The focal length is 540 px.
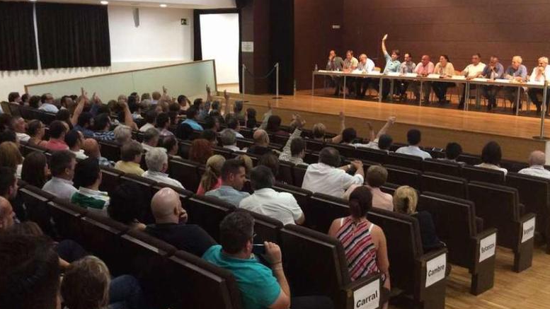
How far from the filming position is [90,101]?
9303 millimetres

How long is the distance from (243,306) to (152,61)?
13600 millimetres

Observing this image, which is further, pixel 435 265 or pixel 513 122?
pixel 513 122

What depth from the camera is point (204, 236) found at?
9.25ft

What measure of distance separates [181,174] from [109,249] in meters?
2.20

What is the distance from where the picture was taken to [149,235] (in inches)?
106

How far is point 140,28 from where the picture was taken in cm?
1482

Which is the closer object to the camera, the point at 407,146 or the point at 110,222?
the point at 110,222

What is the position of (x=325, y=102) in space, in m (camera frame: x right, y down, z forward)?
(1.16, -1.19, 12.24)

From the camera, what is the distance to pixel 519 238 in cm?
445

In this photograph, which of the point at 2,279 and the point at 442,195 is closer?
the point at 2,279

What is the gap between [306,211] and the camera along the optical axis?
393 cm

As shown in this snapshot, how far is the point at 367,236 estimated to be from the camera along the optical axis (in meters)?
3.20

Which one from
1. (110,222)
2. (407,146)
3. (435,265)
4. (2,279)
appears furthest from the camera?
(407,146)

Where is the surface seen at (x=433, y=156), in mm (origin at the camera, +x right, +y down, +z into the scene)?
(2043, 28, 6942)

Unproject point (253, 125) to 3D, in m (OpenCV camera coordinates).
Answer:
(-0.34, -0.45, 8.32)

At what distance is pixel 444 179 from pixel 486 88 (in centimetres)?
696

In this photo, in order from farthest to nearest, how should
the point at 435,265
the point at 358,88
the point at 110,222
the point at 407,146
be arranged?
the point at 358,88, the point at 407,146, the point at 435,265, the point at 110,222

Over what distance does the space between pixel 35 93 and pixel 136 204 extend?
8898 mm

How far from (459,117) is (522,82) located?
57.8 inches

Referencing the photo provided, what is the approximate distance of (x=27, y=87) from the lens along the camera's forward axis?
34.7ft

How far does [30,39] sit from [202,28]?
585cm

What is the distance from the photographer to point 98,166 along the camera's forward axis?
11.6ft
